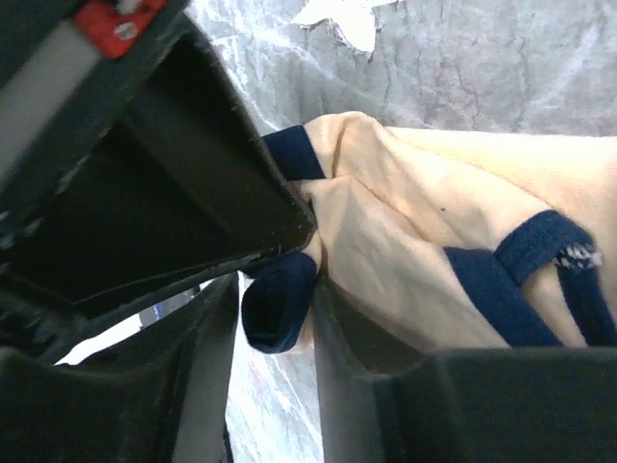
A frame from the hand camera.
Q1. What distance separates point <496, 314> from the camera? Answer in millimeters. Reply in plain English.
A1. The distance between the lens and point <496, 314> is 96 mm.

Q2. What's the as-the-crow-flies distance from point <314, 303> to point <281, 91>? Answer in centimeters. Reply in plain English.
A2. The 3D distance between point <314, 303> and point <281, 91> comes to 7.3 cm.

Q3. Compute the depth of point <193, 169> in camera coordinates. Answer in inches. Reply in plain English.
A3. In this image, the depth of point <193, 169> is roughly 3.6 in.

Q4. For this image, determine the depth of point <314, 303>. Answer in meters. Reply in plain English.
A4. Point <314, 303> is at a depth of 0.124 m.

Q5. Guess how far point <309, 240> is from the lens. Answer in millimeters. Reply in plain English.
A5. Point <309, 240> is at a depth of 133 mm.

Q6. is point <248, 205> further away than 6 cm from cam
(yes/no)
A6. Yes

